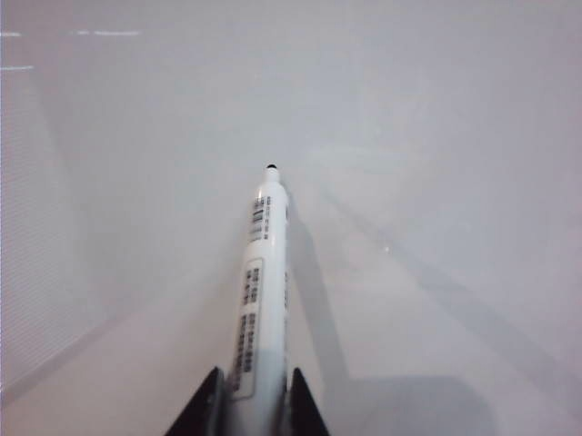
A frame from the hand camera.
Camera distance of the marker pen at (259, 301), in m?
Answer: About 0.107 metres.
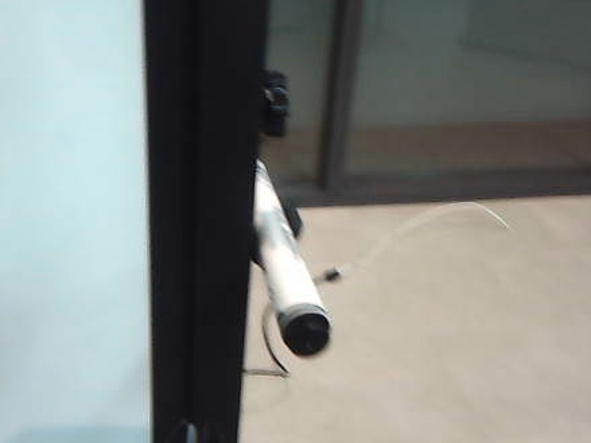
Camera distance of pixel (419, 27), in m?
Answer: About 1.753 metres.
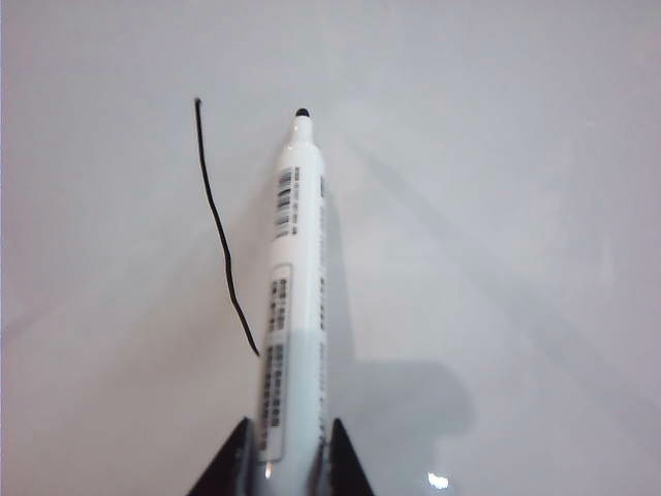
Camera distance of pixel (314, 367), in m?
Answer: About 0.103 metres.
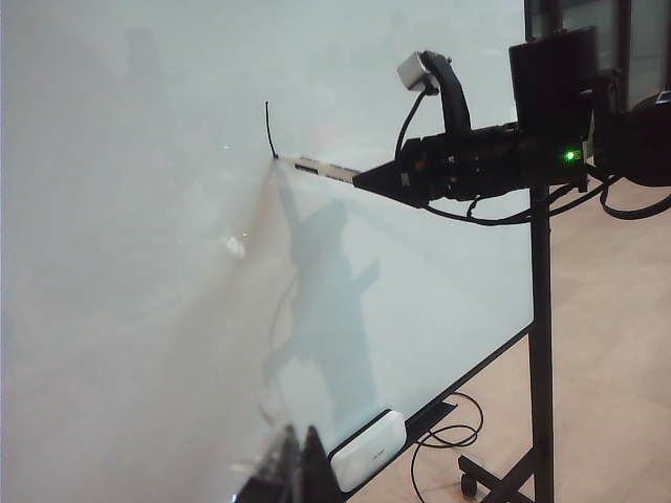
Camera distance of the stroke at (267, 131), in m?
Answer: About 0.513 metres.
